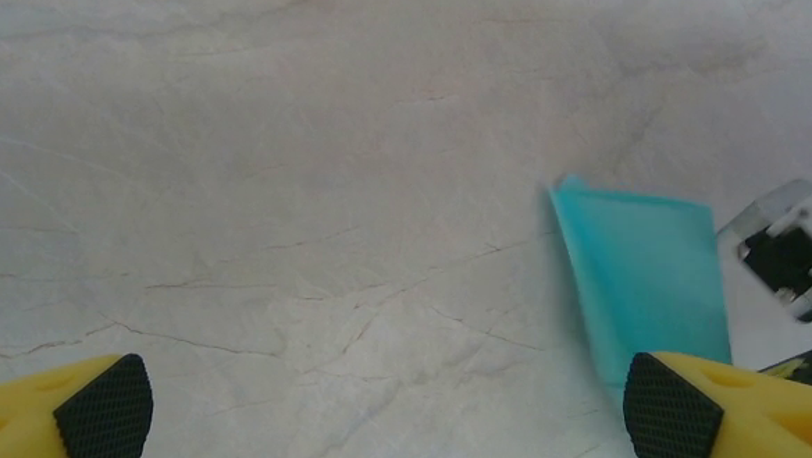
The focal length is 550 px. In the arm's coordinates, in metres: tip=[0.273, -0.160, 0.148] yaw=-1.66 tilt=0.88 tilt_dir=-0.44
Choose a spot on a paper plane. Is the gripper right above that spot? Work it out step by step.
Paper plane: pixel (644, 274)
Going straight down, the gripper lands at: (251, 380)
Offset right in the picture: about 0.186 m
Offset up in the picture: about 0.048 m
Picture right, in the arm's axes = (cos(yaw), sin(yaw)) = (cos(-1.66), sin(-1.66)) = (-0.089, -0.996)
Picture up, in the arm's axes = (-sin(yaw), cos(yaw)) = (0.996, -0.089)
Move = offset right * picture right + offset up * picture up = 0.186 * (-0.089, -0.996) + 0.048 * (0.996, -0.089) = (0.031, -0.190) m
New position = tip + move = (0.273, -0.160) + (0.031, -0.190) = (0.304, -0.350) m
Distance to move = sqrt(0.031^2 + (-0.190)^2) = 0.193 m
Lined up (within 0.02 m)? 0.193 >= 0.02, so no
